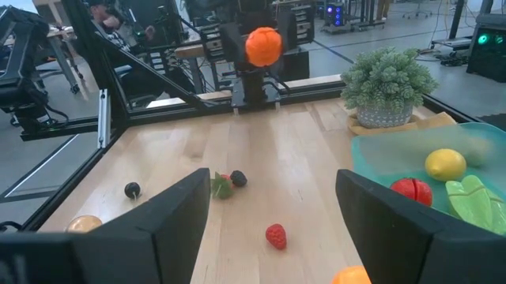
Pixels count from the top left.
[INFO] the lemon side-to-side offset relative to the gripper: Right 242 millimetres.
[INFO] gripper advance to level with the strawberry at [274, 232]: 145 millimetres.
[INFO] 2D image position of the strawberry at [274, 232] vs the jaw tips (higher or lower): Lower.
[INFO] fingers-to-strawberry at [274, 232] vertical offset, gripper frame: Down 151 millimetres.
